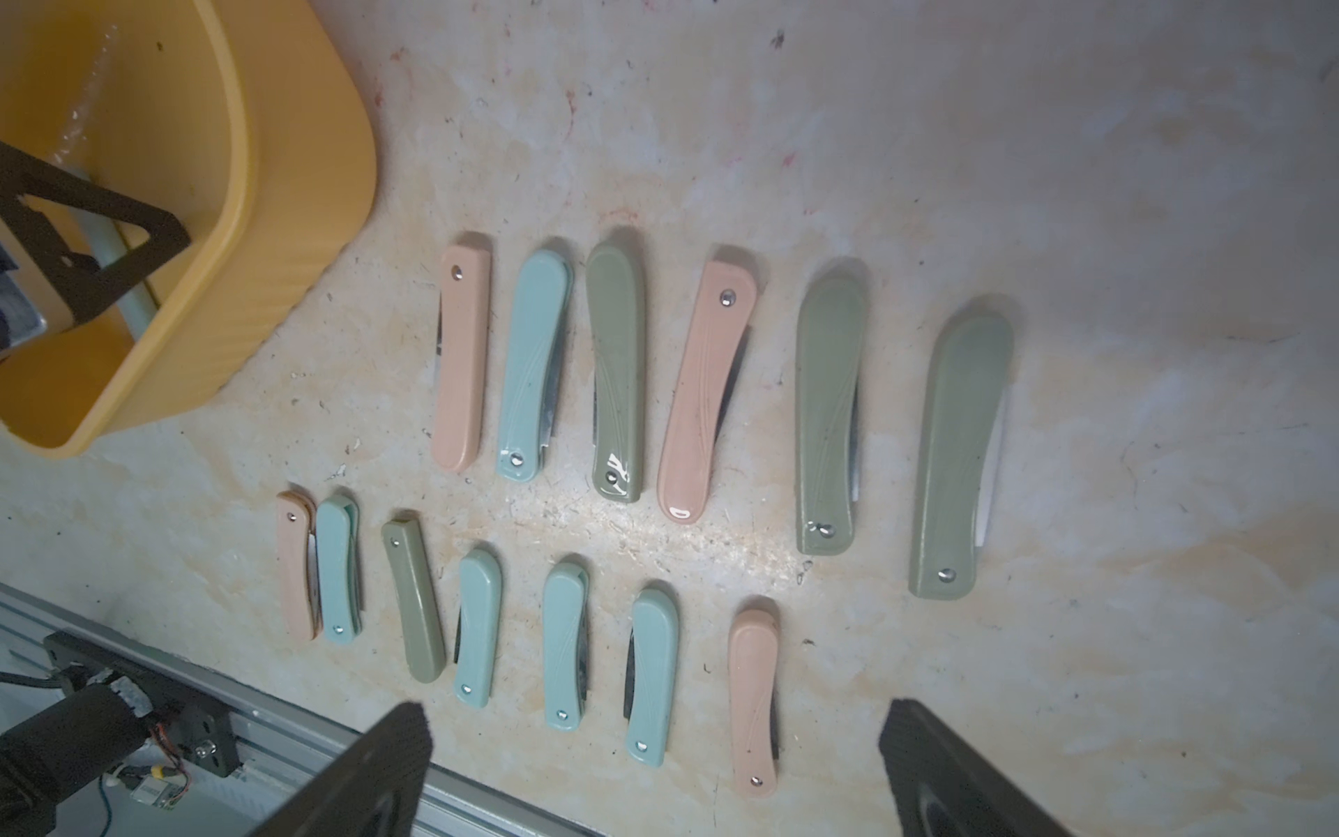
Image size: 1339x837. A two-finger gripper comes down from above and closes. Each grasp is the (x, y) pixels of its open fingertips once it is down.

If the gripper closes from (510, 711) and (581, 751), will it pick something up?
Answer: No

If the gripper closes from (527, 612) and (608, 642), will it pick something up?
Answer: Yes

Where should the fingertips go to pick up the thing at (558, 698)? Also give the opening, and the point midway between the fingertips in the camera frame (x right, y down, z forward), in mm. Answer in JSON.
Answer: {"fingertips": [[531, 636], [603, 658]], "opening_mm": 41, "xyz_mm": [-50, 102, 251]}

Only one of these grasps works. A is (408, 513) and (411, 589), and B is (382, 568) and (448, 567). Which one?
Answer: B

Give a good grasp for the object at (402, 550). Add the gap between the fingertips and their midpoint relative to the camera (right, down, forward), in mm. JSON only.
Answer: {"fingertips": [[393, 595], [450, 605]], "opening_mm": 40, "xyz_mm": [-139, 85, 272]}

